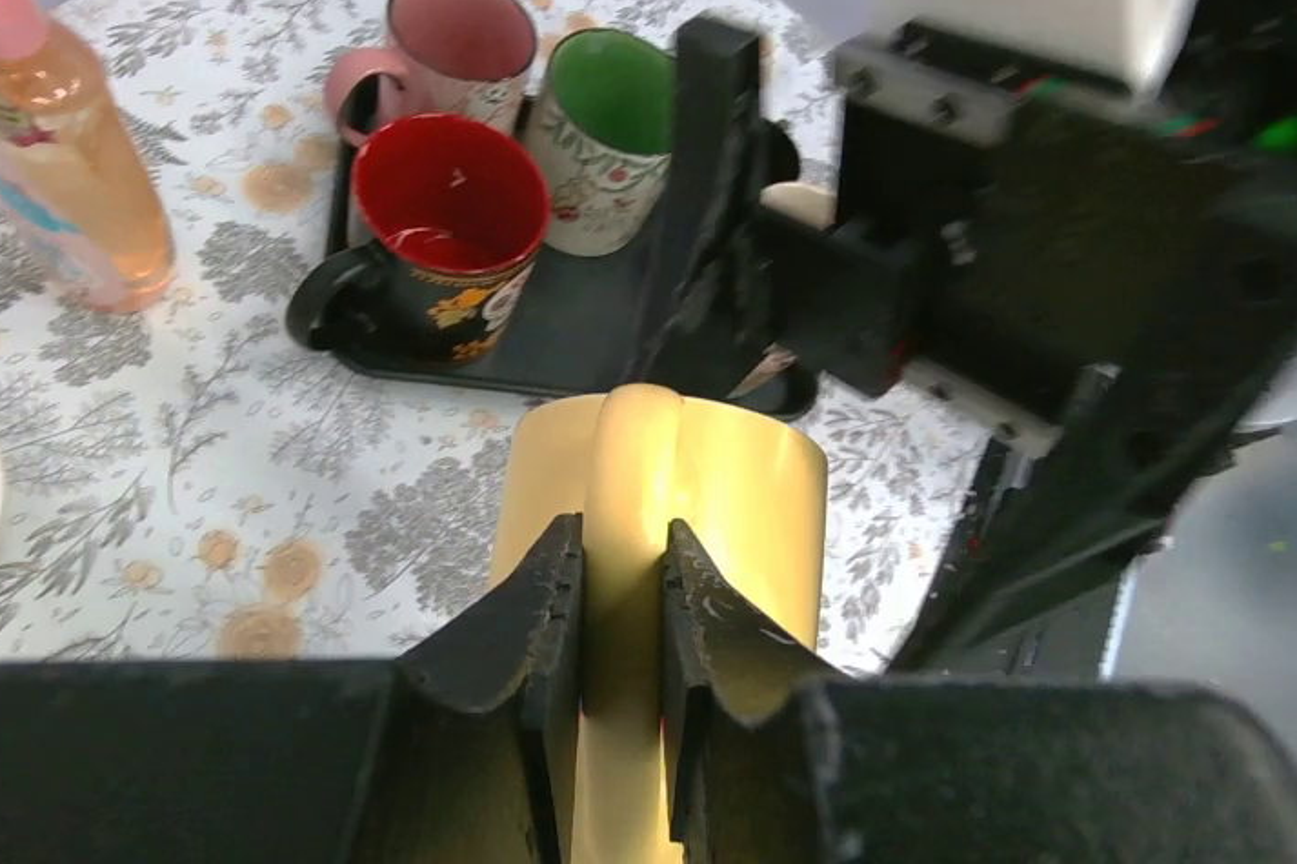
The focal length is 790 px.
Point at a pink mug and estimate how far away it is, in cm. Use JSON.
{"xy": [442, 40], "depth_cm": 47.3}
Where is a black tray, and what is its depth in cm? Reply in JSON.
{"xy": [566, 350], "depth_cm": 53.3}
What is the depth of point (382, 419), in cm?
47.2
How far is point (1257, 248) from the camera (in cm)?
11.7
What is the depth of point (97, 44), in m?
0.495
